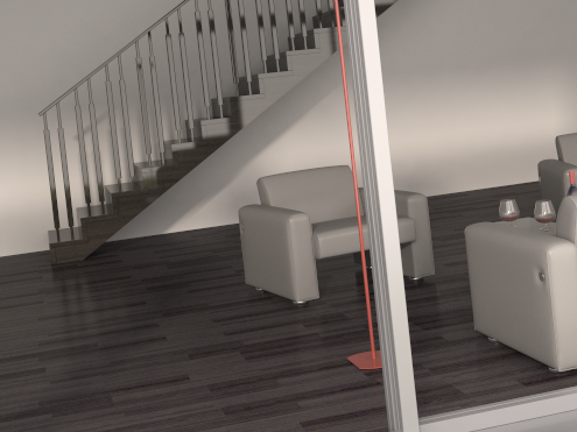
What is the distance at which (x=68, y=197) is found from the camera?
28.9 feet

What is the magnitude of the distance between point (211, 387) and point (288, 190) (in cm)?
224

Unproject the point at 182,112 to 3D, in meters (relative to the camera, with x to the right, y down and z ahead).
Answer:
(-1.02, -1.00, 9.94)

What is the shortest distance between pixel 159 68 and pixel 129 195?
5.10 ft

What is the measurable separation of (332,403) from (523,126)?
719cm

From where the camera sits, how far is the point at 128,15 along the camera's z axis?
32.0ft

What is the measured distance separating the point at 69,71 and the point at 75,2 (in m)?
0.65

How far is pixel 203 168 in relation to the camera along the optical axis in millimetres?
10042

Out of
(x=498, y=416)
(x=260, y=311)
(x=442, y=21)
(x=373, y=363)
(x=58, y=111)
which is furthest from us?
(x=442, y=21)

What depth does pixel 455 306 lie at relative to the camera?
559cm

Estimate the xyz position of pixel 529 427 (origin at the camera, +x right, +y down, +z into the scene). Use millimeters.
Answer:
(826, 721, 3597)

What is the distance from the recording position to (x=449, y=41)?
34.5 ft

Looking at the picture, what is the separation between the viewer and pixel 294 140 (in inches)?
403

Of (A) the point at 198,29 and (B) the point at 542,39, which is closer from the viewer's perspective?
(A) the point at 198,29

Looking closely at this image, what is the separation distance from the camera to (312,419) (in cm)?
402

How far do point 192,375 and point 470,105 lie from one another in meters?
6.50

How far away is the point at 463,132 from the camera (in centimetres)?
1064

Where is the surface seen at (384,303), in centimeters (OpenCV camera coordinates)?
(32, 29, 350)

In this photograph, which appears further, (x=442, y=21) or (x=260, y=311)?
(x=442, y=21)

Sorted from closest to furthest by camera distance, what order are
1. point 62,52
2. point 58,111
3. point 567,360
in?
point 567,360, point 58,111, point 62,52

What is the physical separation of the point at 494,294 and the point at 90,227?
5002mm

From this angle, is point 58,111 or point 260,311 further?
point 58,111

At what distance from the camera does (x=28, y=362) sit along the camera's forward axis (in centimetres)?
547
